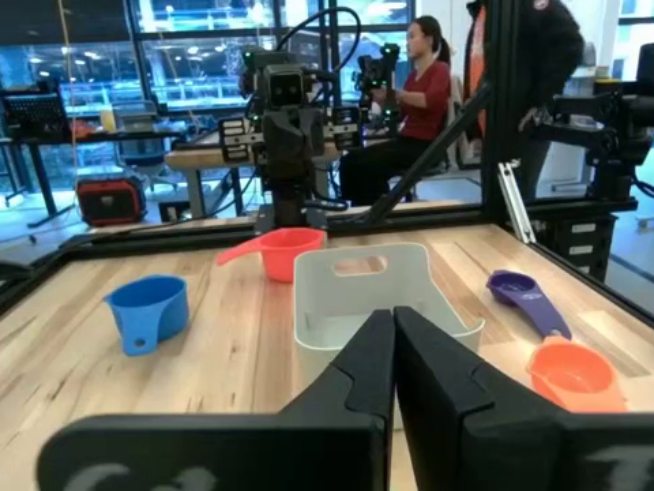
[request] Which is the far one, the spot at pixel column 488, row 348 or the spot at pixel column 141, row 34?
[reply] spot at pixel column 141, row 34
[request] The spot at pixel column 567, row 284 vs the spot at pixel column 641, row 130, which is nearer the lens?
[reply] spot at pixel column 567, row 284
[request] Tell which is farther away: the spot at pixel column 391, row 258 or the spot at pixel column 451, row 392.
[reply] spot at pixel column 391, row 258
[request] I want to know how far the spot at pixel column 433, row 356 is from the camera. In m, please. Roughly is fine.
[reply] 0.08
[request] Estimate the real-world distance between the spot at pixel column 433, row 356 and the spot at pixel column 391, row 258. In m, please. Roughly is fine.
[reply] 0.41
